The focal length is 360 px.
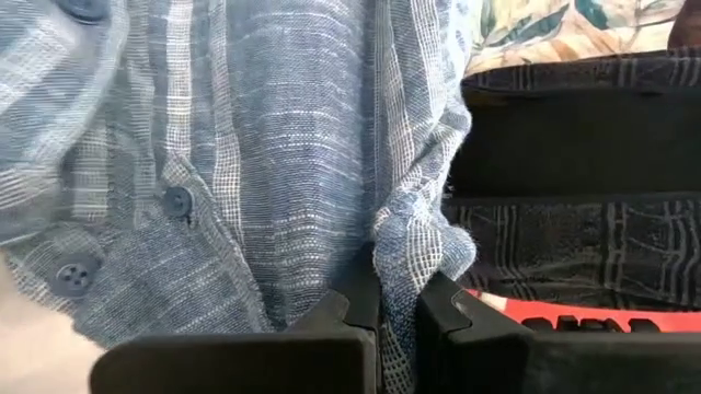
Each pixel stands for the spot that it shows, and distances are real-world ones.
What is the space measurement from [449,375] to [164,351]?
4.2 cm

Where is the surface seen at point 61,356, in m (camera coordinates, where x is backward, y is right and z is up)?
(-0.154, -0.128, -0.068)

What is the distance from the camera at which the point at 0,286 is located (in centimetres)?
13.6

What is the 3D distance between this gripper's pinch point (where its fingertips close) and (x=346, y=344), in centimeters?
7.5

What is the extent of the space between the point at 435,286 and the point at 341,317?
2.4 centimetres

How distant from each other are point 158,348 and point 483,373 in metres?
0.037

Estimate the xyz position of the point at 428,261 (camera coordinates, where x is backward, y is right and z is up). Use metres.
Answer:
(-0.078, 0.017, -0.013)

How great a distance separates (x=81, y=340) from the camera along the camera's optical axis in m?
0.162

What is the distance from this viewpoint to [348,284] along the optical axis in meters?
0.078

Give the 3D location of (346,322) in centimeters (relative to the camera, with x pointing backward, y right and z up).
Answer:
(-6.2, -0.1, -2.1)

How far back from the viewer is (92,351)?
0.547ft

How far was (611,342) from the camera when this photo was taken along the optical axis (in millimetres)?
35

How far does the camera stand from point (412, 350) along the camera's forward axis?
7.6 centimetres

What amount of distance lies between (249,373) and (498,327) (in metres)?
0.042

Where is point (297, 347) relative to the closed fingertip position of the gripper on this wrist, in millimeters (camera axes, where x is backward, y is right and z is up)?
(74, -16, 4)

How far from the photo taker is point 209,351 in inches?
1.40

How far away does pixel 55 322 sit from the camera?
15.4 centimetres

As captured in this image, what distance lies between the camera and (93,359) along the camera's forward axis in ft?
0.549

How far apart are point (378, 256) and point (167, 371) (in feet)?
0.172
